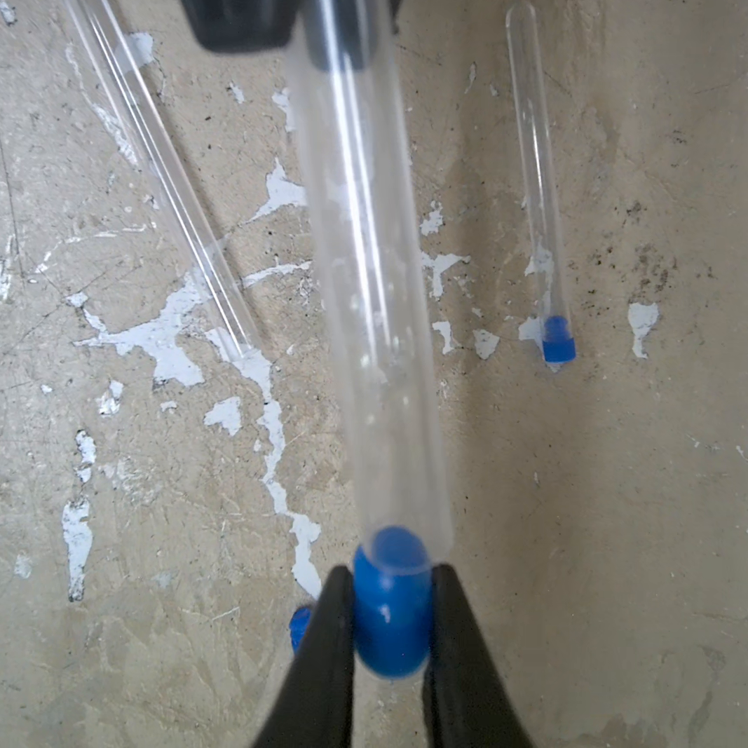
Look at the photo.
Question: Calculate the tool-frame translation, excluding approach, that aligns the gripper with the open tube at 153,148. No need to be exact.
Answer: 95 millimetres left and 63 millimetres up.

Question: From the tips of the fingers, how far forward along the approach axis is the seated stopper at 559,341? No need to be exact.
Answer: About 147 millimetres.

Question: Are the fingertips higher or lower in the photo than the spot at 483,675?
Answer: Higher.

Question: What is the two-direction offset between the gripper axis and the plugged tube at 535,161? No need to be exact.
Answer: 73 millimetres right and 51 millimetres up.

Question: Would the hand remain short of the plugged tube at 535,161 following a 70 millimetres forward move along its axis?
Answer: Yes.

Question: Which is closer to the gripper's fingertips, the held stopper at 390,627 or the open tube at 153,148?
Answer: The held stopper.

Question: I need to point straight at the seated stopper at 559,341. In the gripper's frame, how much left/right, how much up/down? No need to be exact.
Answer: 85 millimetres right and 25 millimetres down.

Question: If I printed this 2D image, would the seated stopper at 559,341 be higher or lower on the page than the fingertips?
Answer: Higher.

